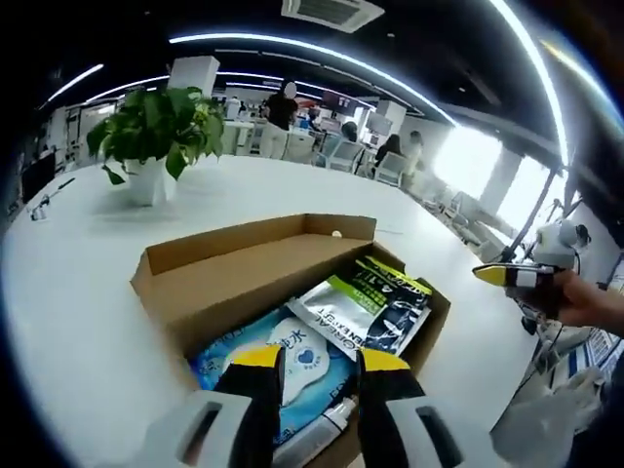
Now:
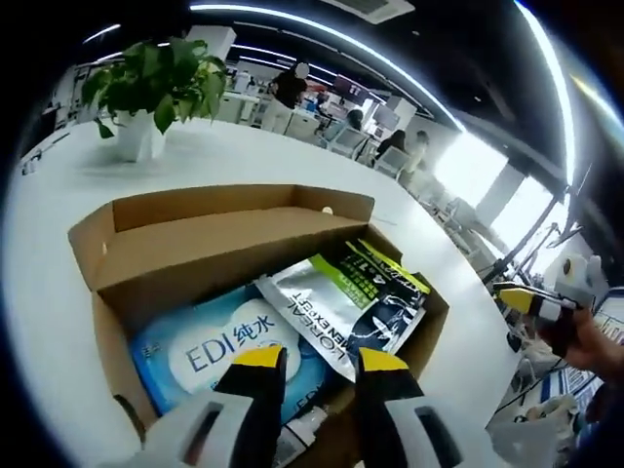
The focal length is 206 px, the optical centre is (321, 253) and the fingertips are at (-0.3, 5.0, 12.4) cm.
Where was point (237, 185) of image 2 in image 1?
[254, 222]
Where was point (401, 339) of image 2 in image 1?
[408, 336]
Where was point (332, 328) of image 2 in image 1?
[351, 332]
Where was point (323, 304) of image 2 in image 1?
[342, 315]
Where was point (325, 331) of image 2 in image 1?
[346, 335]
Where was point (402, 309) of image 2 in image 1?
[408, 311]
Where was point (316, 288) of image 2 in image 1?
[335, 303]
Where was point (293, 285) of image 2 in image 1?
[317, 303]
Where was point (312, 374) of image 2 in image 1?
[340, 371]
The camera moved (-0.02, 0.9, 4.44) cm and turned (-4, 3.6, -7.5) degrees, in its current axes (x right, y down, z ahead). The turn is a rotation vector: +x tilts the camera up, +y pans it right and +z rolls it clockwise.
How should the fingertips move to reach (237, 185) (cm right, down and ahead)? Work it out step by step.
Match in image 1: (254, 222)
Lens distortion: too large to triangulate
Depth by eye ≈ 26.6 cm
Right of the camera ≈ -12.0 cm
Down from the camera ≈ -9.7 cm
Offset = (right, down, depth) - fingertips = (-12.0, -9.7, 26.6) - (-0.3, 5.0, 12.4) = (-11.7, -14.7, 14.2) cm
If I closed now, would that point be between the fingertips? no
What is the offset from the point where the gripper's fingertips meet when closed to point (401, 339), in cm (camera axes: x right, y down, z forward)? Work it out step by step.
Match in image 1: (408, 336)
Lens distortion: too large to triangulate
Depth by eye ≈ 17.1 cm
Right of the camera ≈ 7.5 cm
Down from the camera ≈ 8.1 cm
Offset = (right, down, depth) - fingertips = (7.5, 8.1, 17.1) - (-0.3, 5.0, 12.4) = (7.8, 3.1, 4.7) cm
If I closed now, would that point be between the fingertips? no
